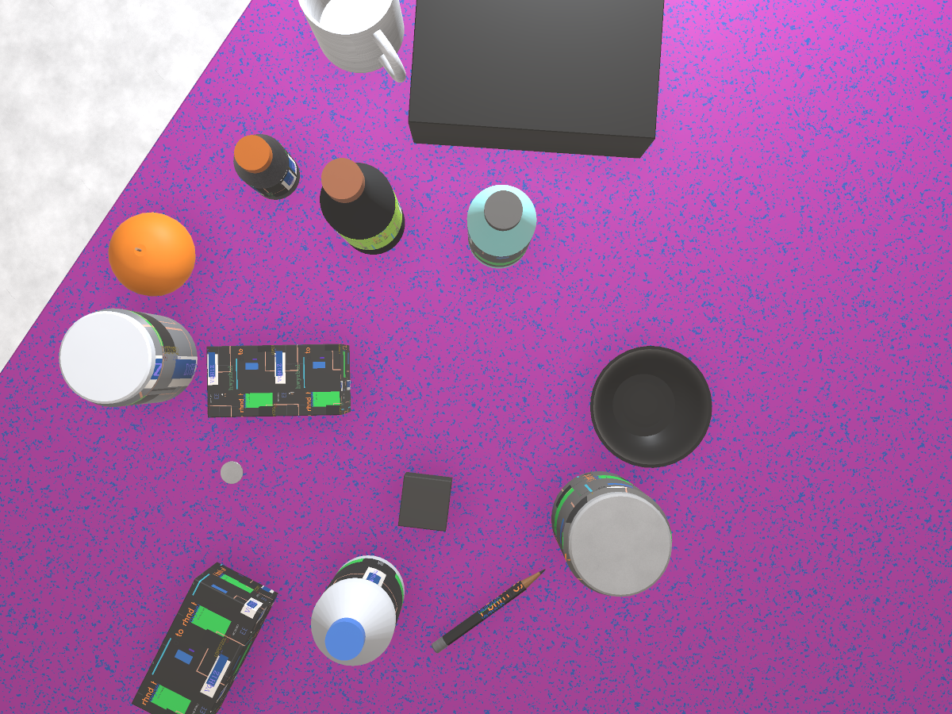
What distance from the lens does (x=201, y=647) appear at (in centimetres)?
90.3

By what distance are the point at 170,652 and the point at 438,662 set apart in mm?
244

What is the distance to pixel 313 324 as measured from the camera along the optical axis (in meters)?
0.986

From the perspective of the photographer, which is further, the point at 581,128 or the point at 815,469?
the point at 815,469

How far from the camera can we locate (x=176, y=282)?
0.941 m

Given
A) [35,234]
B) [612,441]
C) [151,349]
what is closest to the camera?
[151,349]

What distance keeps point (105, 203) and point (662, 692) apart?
1.191 m

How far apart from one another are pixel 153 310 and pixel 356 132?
0.255m

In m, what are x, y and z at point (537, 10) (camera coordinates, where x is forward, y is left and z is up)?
(0.902, -0.053, 0.299)

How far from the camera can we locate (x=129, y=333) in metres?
0.850

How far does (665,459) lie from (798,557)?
0.166 m

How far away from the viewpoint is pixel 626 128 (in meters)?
0.901

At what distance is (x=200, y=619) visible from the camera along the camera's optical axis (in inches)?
35.56

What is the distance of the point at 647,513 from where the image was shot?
83.1 cm

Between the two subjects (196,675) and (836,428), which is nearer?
(196,675)

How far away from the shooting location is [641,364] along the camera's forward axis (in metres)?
0.972

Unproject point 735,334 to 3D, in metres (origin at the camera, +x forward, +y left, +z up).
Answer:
(0.985, -0.244, 0.021)
